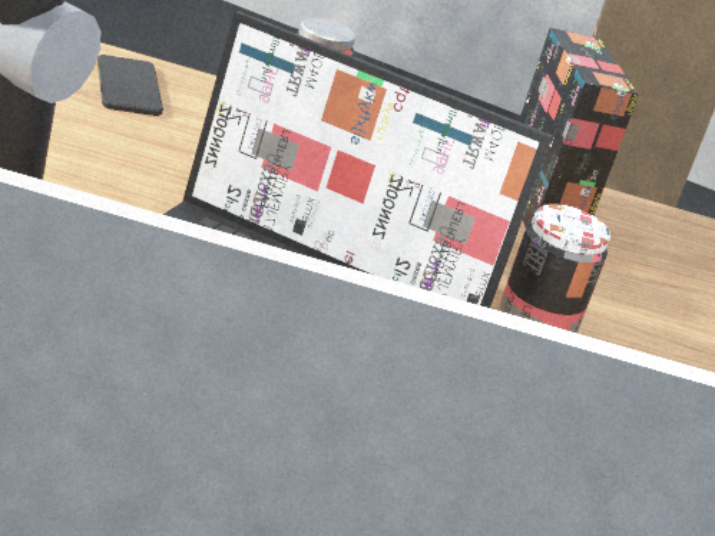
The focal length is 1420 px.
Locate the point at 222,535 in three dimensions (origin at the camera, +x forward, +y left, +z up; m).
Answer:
(1.159, 0.110, -0.217)

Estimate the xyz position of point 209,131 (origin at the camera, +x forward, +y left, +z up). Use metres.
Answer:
(1.418, 0.148, 0.137)

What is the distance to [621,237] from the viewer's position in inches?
65.90

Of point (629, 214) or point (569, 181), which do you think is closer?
point (569, 181)

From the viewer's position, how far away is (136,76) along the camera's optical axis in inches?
67.03

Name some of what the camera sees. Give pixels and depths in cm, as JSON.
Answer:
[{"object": "jar", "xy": [556, 267], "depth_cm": 136.8}, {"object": "phone", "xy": [129, 85], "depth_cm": 167.5}, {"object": "box", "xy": [578, 119], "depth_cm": 153.7}]

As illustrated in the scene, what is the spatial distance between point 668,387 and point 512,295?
376mm

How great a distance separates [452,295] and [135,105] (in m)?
0.482

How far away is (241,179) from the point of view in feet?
4.656

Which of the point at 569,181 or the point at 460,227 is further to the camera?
the point at 569,181

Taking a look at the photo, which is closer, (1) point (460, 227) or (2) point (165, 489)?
(2) point (165, 489)

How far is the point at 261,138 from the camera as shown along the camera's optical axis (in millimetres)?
1399

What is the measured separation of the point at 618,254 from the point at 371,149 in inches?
15.92

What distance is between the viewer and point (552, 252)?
136.5 cm

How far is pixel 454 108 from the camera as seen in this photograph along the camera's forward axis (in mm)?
1322

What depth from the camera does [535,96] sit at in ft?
5.480

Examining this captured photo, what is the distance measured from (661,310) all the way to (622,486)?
1.563ft

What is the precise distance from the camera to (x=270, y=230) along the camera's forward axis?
1423 mm
